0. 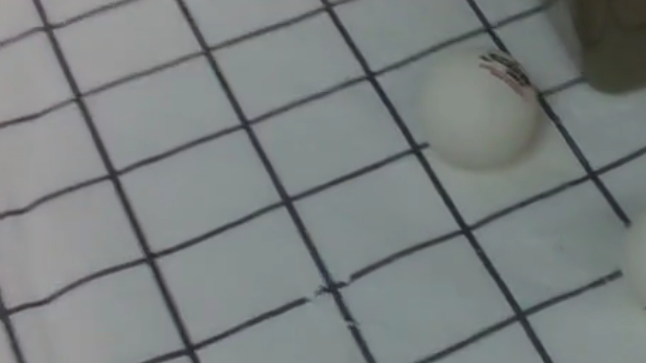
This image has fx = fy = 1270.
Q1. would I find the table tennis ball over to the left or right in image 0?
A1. Right.

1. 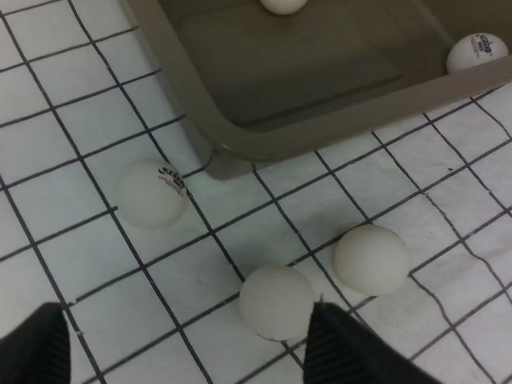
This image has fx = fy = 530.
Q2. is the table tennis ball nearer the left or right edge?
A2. Right.

